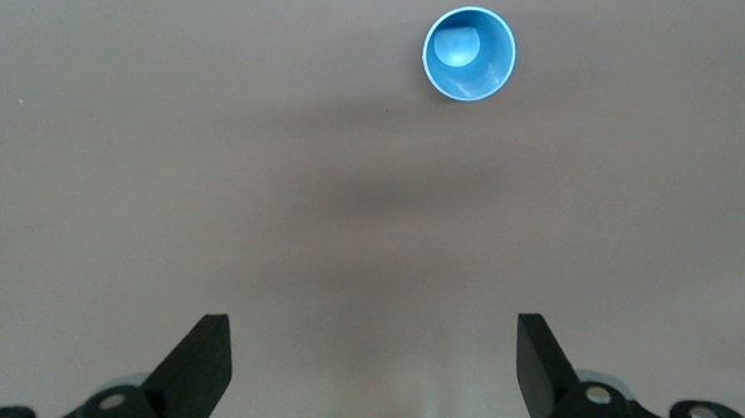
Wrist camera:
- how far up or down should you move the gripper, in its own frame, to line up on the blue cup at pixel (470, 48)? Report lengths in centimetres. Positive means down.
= -12.8
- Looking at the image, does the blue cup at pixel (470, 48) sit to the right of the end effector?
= yes
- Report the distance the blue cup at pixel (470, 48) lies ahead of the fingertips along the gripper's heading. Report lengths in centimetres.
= 35.8
